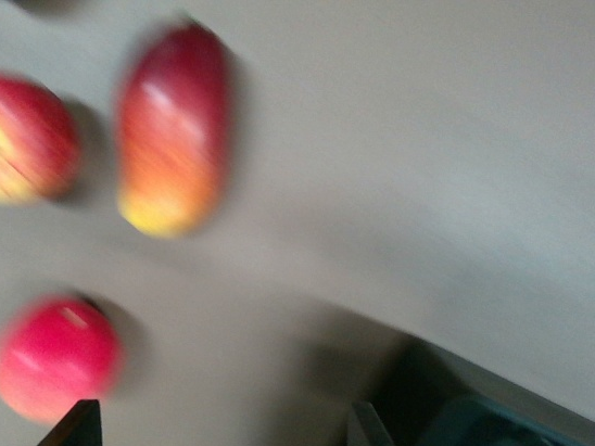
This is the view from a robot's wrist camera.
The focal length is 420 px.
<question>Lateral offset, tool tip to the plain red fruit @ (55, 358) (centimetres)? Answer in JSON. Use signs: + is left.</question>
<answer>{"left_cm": 10.8}</answer>
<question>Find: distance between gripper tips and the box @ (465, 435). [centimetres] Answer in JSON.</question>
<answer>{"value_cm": 24.8}</answer>
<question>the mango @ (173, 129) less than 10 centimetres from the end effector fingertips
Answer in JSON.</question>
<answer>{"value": false}</answer>
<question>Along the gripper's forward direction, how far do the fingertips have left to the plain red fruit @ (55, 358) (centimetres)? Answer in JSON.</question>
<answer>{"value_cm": 8.9}</answer>
